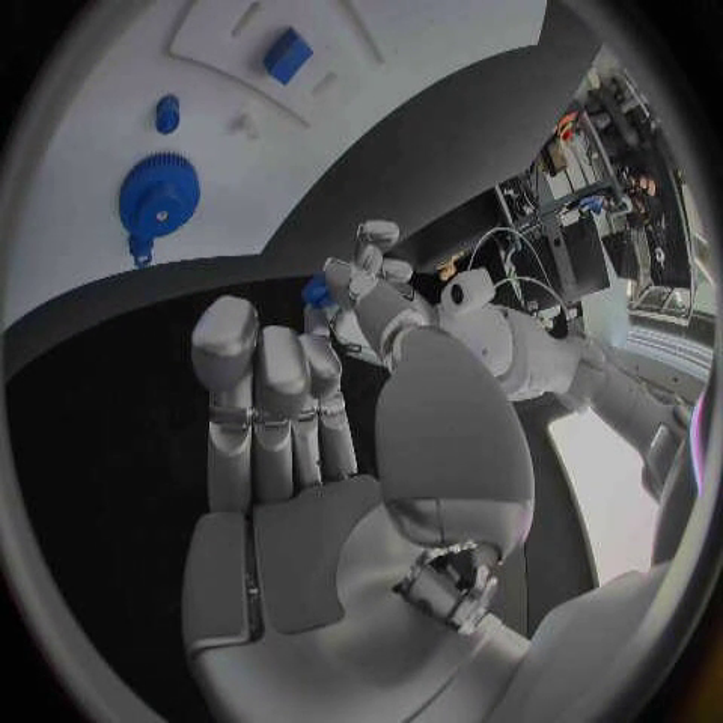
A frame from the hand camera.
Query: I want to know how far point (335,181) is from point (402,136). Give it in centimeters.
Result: 9.6 cm
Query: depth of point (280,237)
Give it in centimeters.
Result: 27.5 cm
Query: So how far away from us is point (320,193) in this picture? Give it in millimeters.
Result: 229 mm
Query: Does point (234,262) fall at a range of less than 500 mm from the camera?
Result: yes
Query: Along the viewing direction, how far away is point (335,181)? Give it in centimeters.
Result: 22.0 cm
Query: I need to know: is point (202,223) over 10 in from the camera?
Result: no
